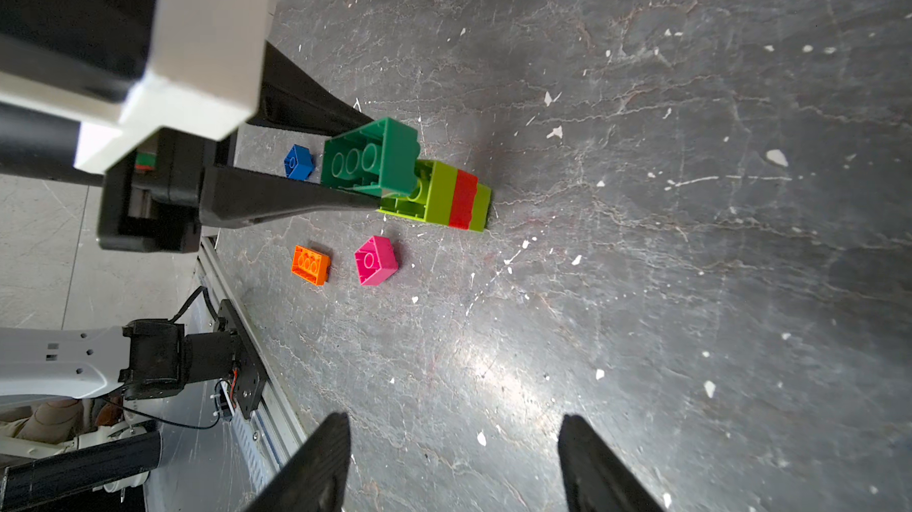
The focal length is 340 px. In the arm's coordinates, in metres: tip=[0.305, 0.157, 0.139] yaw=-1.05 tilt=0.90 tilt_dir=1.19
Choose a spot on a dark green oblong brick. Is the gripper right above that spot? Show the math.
Dark green oblong brick: pixel (372, 159)
Spot straight below the gripper: (603, 368)
Gap right in the picture ~ -0.071 m
Gap up in the picture ~ 0.098 m
Picture right, in the arm's axes = (cos(yaw), sin(yaw)) = (cos(-1.05), sin(-1.05)) = (0.498, -0.867)
Picture up, in the arm's axes = (-sin(yaw), cos(yaw)) = (0.867, 0.498)
Move = gap right * picture right + gap up * picture up = -0.071 * (0.498, -0.867) + 0.098 * (0.867, 0.498) = (0.050, 0.110) m
Target = tip + move = (0.305, 0.157) + (0.050, 0.110) = (0.355, 0.267) m
Length of the move = sqrt(0.050**2 + 0.110**2) = 0.121 m
Lined up (within 0.02 m)? 0.121 >= 0.02, so no
